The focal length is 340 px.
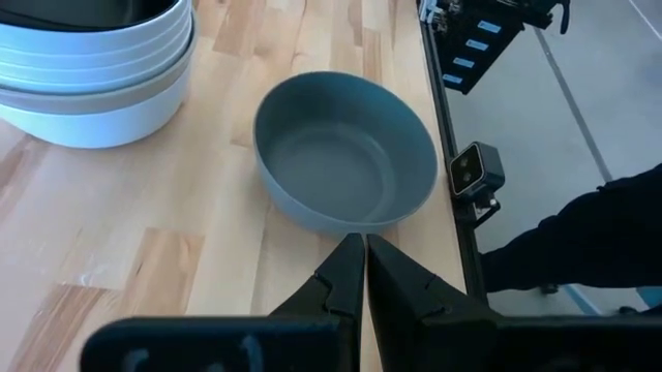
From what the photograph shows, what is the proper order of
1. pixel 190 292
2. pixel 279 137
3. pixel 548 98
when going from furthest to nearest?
1. pixel 548 98
2. pixel 279 137
3. pixel 190 292

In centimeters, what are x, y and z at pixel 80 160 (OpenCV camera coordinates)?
(-21.0, -2.4, 27.4)

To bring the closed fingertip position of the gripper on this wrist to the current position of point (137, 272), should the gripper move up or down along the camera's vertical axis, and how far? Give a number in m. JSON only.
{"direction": "down", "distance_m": 0.043}

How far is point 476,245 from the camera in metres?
0.35

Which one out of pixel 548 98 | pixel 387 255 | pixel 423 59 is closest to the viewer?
pixel 387 255

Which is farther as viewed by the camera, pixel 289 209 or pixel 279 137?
pixel 279 137

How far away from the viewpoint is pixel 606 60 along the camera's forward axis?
8.291 feet

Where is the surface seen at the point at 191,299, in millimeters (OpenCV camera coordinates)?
(-106, 82, 249)

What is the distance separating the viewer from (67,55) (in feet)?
0.63

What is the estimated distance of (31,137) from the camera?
27.2 cm

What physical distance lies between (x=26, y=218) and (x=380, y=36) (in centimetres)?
46.6

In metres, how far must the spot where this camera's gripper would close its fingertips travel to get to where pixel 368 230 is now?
0.16

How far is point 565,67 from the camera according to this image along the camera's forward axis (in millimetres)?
2241

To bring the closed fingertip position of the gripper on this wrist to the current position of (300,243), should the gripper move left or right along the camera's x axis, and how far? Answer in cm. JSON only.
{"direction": "left", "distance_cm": 4.0}

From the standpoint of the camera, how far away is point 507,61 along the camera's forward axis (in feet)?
6.67

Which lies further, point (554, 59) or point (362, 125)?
point (554, 59)

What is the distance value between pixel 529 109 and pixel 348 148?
1855mm

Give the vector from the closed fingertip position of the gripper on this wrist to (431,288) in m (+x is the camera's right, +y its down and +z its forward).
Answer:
(0.010, 0.001, -0.042)

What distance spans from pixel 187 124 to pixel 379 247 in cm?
29.2

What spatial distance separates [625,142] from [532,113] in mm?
686

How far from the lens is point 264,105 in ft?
0.95

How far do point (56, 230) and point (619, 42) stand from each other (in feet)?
12.66

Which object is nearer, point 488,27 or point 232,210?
point 232,210

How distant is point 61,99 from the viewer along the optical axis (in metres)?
0.21

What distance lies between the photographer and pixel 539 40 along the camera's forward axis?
2337mm

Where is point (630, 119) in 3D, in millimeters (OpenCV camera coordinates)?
(1923, -453, 2147)

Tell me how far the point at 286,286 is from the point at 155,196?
0.436ft
